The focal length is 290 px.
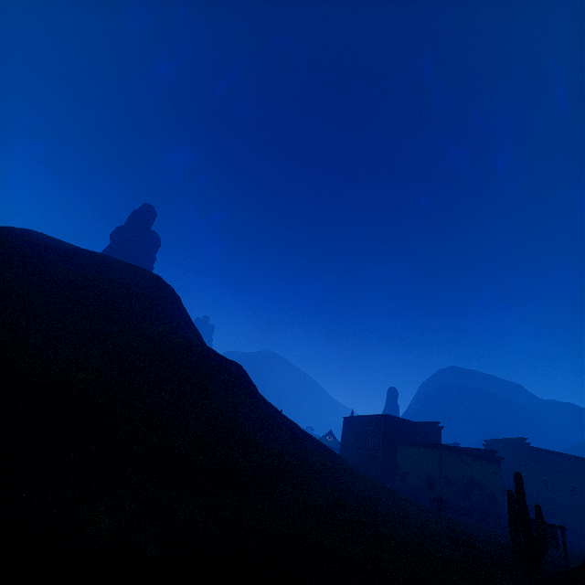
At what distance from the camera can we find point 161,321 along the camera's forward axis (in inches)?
1437

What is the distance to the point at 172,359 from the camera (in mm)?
24516

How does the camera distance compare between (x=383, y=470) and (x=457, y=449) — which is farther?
(x=383, y=470)

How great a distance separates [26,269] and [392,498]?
138ft

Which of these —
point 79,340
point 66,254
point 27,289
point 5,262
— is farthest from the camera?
point 66,254

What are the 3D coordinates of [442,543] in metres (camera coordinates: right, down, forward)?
(8.58, 14.31, 16.69)

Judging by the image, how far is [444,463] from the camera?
39438 mm

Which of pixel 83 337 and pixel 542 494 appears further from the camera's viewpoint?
pixel 542 494

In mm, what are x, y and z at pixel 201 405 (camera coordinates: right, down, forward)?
(-6627, 8225, 21312)

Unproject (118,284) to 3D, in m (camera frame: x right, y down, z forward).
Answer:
(-20.80, -0.93, 34.94)

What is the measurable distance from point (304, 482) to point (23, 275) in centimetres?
2773

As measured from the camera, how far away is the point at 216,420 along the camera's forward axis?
20062 millimetres

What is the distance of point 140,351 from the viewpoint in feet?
76.4

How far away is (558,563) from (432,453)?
73.2 feet

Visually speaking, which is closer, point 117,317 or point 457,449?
point 117,317

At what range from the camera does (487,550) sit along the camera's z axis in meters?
16.9

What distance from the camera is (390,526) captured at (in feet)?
59.3

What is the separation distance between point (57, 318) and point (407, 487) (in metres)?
49.2

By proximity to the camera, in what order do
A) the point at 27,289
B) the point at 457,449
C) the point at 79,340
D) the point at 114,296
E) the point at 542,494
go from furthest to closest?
1. the point at 542,494
2. the point at 457,449
3. the point at 114,296
4. the point at 27,289
5. the point at 79,340

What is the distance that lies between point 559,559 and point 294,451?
67.5ft

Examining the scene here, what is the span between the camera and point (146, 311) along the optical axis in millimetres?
35125

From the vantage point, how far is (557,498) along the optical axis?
4588 centimetres

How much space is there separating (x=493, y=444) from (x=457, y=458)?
2684 centimetres
